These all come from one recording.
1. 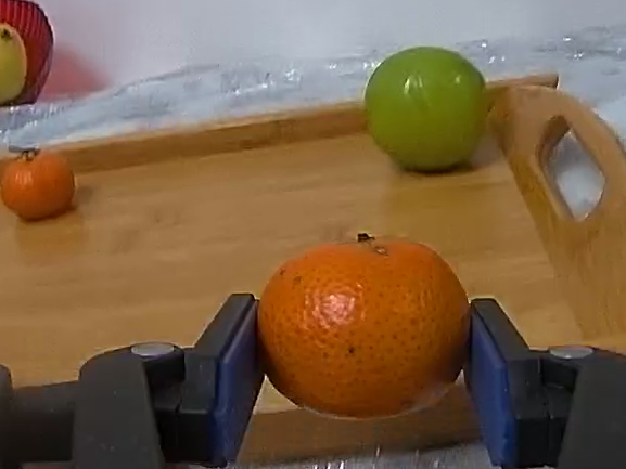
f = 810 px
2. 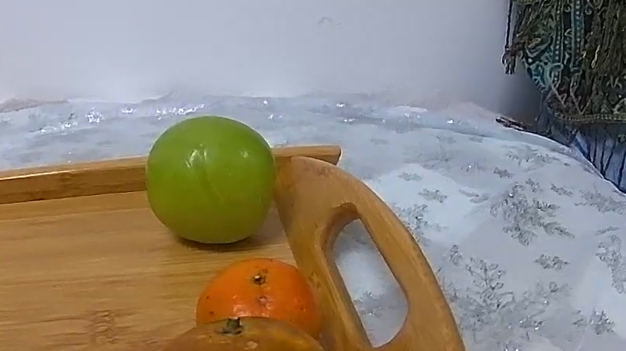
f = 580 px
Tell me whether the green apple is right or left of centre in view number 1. right
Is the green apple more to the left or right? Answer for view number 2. left
